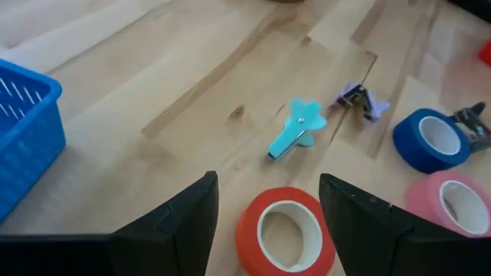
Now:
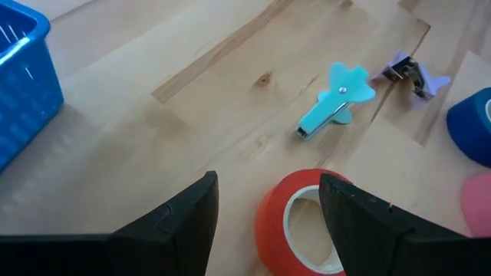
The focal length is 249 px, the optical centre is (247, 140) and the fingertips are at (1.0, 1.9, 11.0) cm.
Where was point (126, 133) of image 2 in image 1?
[121, 167]
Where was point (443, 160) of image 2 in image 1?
[391, 171]
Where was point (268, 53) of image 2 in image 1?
[241, 88]
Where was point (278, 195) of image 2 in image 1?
[252, 210]
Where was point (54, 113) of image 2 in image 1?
[58, 154]
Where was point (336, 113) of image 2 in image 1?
[299, 138]
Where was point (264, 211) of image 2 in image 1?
[241, 224]
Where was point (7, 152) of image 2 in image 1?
[19, 191]
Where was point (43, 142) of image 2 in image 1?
[48, 180]
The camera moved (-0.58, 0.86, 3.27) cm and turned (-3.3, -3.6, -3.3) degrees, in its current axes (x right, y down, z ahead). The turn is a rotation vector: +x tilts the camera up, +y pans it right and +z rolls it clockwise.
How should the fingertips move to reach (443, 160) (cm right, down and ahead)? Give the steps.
Match in image 1: (391, 171)
Lens distortion: small
Without the rotation = (391, 171) rotated by (3.3, 3.6, 3.3) degrees = (410, 166)
Parallax in x = 410 − 443 = -33 px
Pixels from centre = 410 − 247 = 163 px
Depth = (focal length × move right − pixels from centre × move ahead) / parallax = (249 × (-0.58) − 163 × 3.27) / (-33) = (-144.42 − 533.01) / (-33) = -677.43 / (-33) = 20.5 cm
Right of the camera ≈ 16.4 cm
Down from the camera ≈ 1.7 cm
Offset = (right, down, depth) − fingertips = (16.4, 1.7, 20.5) − (1.0, 1.9, 11.0) = (15.4, -0.2, 9.5) cm
Between the fingers? no
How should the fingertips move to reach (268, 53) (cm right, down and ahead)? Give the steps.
Match in image 1: (241, 88)
Lens distortion: small
Without the rotation = (241, 88) rotated by (3.3, 3.6, 3.3) degrees = (260, 73)
Parallax in y = 73 − 53 = 20 px
Pixels from centre = 73 − 140 = -67 px
Depth = (focal length × move down − pixels from centre × move ahead) / parallax = (249 × 0.86 − (-67) × 3.27) / 20 = (214.14 − (-219.09)) / 20 = 433.23 / 20 = 21.7 cm
Right of the camera = (x − centre x) × depth / focal length = (268 − 247) × 21.7 / 249 = 1.8 cm
Down from the camera = (y − centre y) × depth / focal length = (53 − 140) × 21.7 / 249 = -7.6 cm
Offset = (right, down, depth) − fingertips = (1.8, -7.6, 21.7) − (1.0, 1.9, 11.0) = (0.8, -9.5, 10.7) cm
Between the fingers? no
